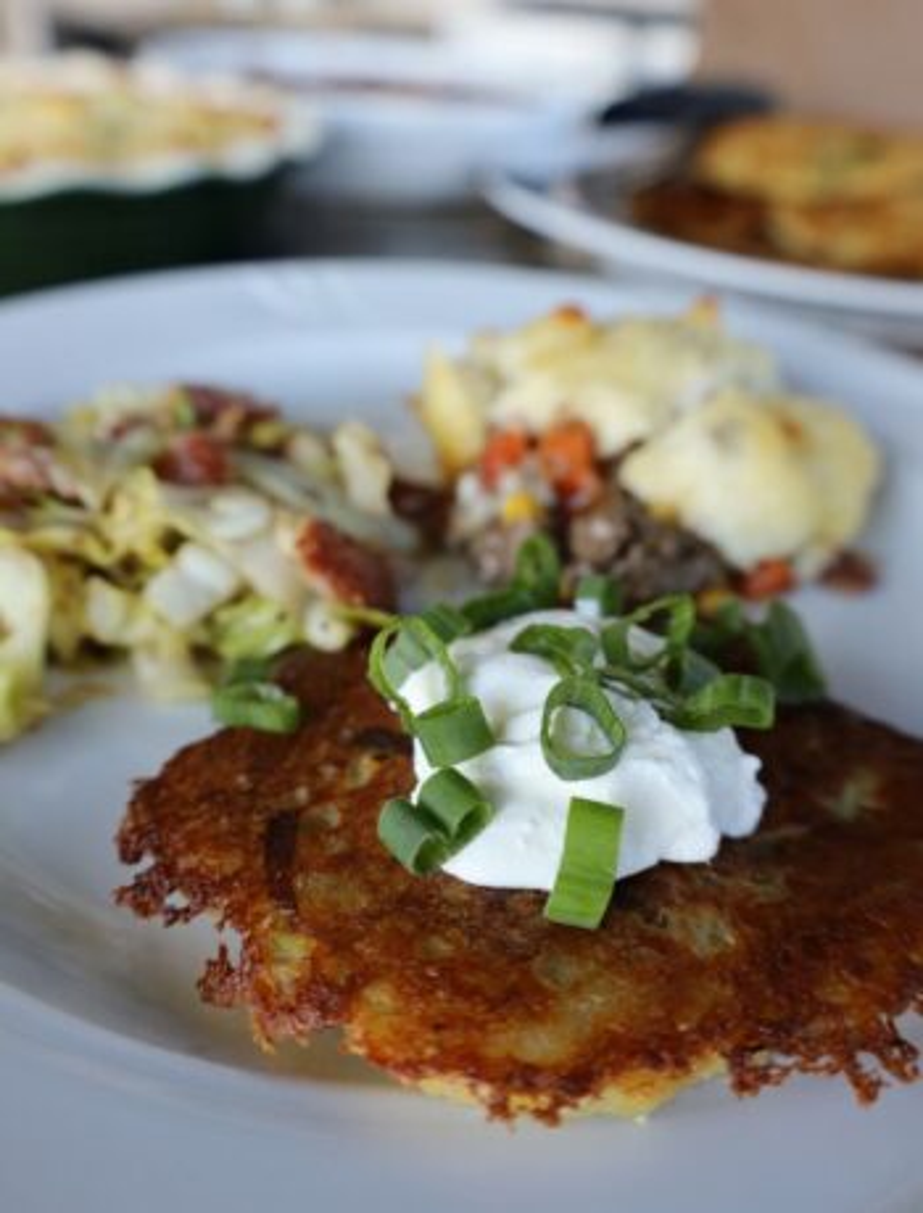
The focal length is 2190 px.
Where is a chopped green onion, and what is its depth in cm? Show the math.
Location: (586, 863)
Edges: (573, 924), (599, 802)
Size in pixels = sqrt((599 - 573)^2 + (924 - 802)^2) = 125 px
Physical size: about 1.6 cm
Distance from the camera = focal length * physical size / size in pixels = 2190 * 1.6 / 125 = 28.0 cm
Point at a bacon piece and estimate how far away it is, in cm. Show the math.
Location: (344, 565)
Edges: (299, 533), (394, 602)
Size in pixels = sqrt((394 - 299)^2 + (602 - 533)^2) = 117 px
Physical size: about 2.0 cm
Distance from the camera = focal length * physical size / size in pixels = 2190 * 2.0 / 117 = 37.4 cm
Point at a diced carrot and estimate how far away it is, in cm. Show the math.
Location: (570, 460)
Edges: (563, 423), (578, 497)
Size in pixels = sqrt((578 - 563)^2 + (497 - 423)^2) = 76 px
Physical size: about 1.4 cm
Distance from the camera = focal length * physical size / size in pixels = 2190 * 1.4 / 76 = 40.3 cm
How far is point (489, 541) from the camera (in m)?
0.398
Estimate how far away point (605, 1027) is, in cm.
28.0
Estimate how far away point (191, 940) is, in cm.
31.0
